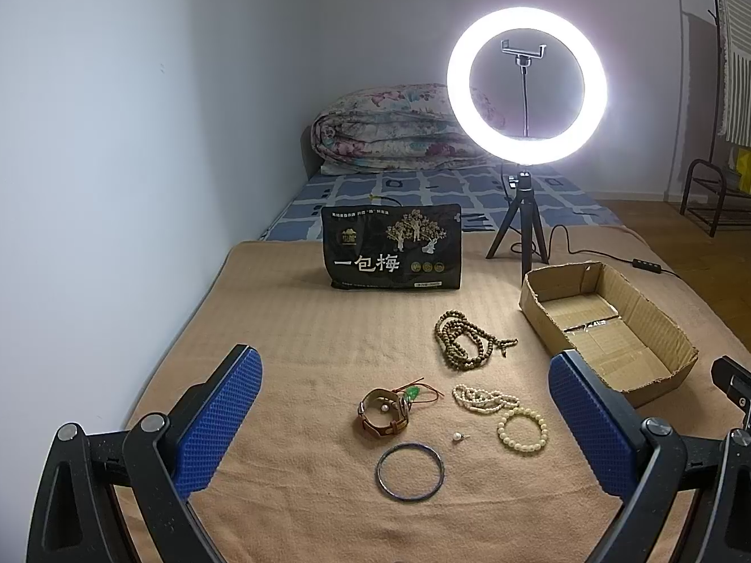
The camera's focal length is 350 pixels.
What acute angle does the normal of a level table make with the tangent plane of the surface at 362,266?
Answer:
15 degrees
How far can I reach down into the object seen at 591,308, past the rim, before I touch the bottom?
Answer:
2.3 inches
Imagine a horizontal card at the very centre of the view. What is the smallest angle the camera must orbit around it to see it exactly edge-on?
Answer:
33 degrees
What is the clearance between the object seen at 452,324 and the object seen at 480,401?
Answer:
1.4 inches
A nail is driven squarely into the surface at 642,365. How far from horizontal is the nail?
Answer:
87 degrees
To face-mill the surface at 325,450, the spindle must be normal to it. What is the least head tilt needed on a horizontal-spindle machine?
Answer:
90 degrees
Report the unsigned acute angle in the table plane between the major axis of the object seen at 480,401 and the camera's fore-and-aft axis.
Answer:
68 degrees
